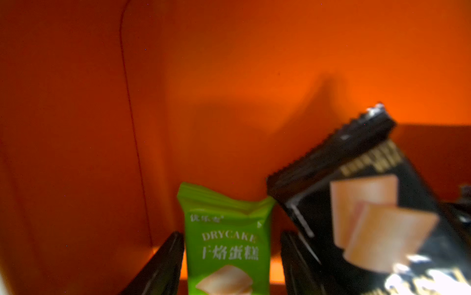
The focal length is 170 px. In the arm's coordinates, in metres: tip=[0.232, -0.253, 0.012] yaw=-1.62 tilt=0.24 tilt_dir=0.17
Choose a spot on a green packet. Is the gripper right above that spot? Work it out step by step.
Green packet: at (226, 255)
Spot straight below the gripper: (233, 238)
Gap right in the image ≈ -0.003 m
Gap up in the image ≈ -0.001 m
Image right, in the arm's axes = (cos(yaw), sin(yaw)) = (cos(-1.62), sin(-1.62)) = (-0.049, -0.999)
Image up, in the arm's axes = (-sin(yaw), cos(yaw)) = (0.999, -0.049)
Move = gap right × image right + gap up × image up = -0.003 × (-0.049, -0.999) + (-0.001) × (0.999, -0.049) = (-0.001, 0.003) m
Goal = tip + move = (0.232, -0.253) + (-0.001, 0.003) = (0.231, -0.250) m
Length of the move = √((-0.001)² + 0.003²) = 0.003 m
Lined up (within 0.02 m)? 0.003 < 0.02, so yes
